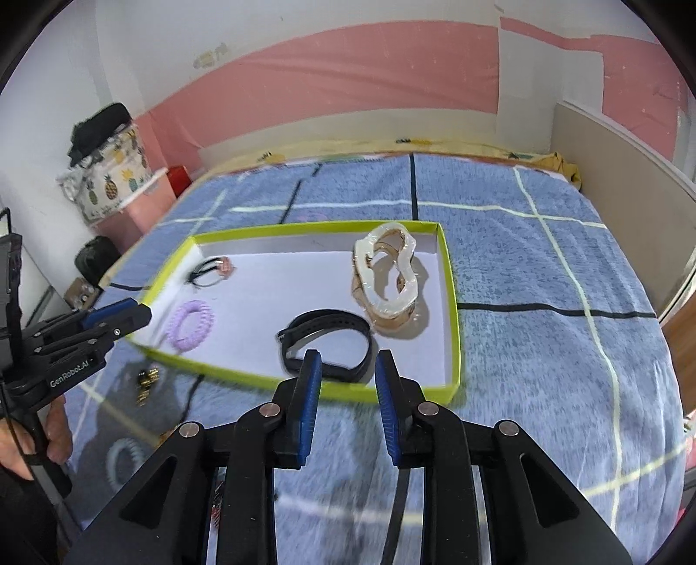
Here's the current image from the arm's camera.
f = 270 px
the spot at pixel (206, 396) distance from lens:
173 millimetres
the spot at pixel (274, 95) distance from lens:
1072 millimetres
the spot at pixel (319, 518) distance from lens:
112 millimetres
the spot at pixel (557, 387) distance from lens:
136 millimetres
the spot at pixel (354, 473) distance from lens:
130 millimetres
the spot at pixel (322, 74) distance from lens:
955 millimetres
